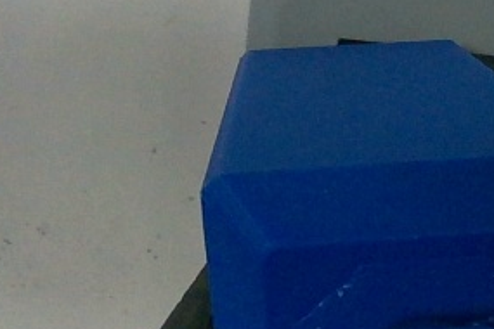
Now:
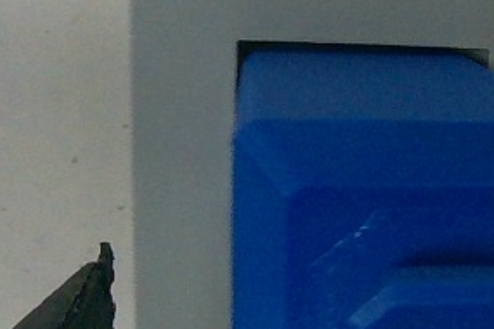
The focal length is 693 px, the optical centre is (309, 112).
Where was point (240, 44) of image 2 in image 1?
[337, 42]
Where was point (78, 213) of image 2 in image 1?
[153, 200]
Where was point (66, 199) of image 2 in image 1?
[143, 186]
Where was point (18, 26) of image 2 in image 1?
[117, 24]
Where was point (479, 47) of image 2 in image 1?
out of view
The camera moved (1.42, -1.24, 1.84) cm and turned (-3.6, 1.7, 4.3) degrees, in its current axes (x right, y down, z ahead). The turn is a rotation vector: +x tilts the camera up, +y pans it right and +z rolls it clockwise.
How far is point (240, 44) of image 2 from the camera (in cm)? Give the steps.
Match in image 1: (337, 42)
Lens distortion: small
With the camera's turn undone = (337, 42) rotated by (3.6, -1.7, -4.3) degrees = (310, -3)
Shift in x = 310 - 240 = 70 px
Pixels from centre = 310 - 309 = 1 px
Depth = (focal length · move right - pixels from centre · move ahead) / shift = (693 · 1.42 - 1 · 1.84) / 70 = (984.06 - 1.84) / 70 = 982.22 / 70 = 14.0 cm
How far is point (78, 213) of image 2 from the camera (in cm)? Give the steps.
Match in image 1: (153, 200)
Lens distortion: small
With the camera's turn undone = (153, 200) rotated by (3.6, -1.7, -4.3) degrees = (138, 169)
Shift in x = 138 - 78 = 60 px
Pixels from centre = 138 - 309 = -171 px
Depth = (focal length · move right - pixels from centre · move ahead) / shift = (693 · 1.42 - (-171) · 1.84) / 60 = (984.06 - (-314.64)) / 60 = 1298.7 / 60 = 21.6 cm
